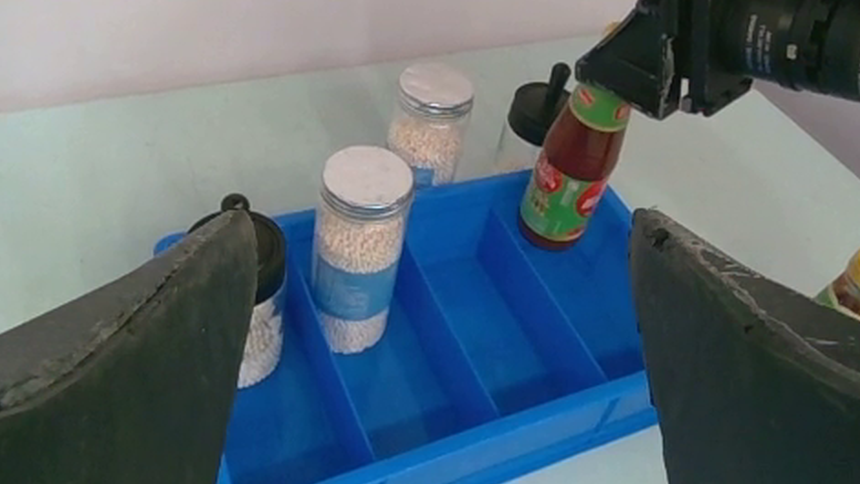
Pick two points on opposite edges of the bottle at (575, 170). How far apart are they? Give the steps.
True size ≈ 4.9 cm
Edges: (540, 153), (604, 184)
Size in the image = √((604 − 540)² + (184 − 153)²) = 71 px
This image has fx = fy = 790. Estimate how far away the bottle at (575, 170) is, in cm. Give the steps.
Distance = focal length × true size ÷ size in the image = 790 × 4.9 ÷ 71 = 54.5 cm
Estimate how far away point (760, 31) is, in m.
0.395
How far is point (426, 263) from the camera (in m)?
0.634
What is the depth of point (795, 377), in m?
0.080
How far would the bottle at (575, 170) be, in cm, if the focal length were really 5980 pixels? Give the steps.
Distance = focal length × true size ÷ size in the image = 5980 × 4.9 ÷ 71 = 412.7 cm
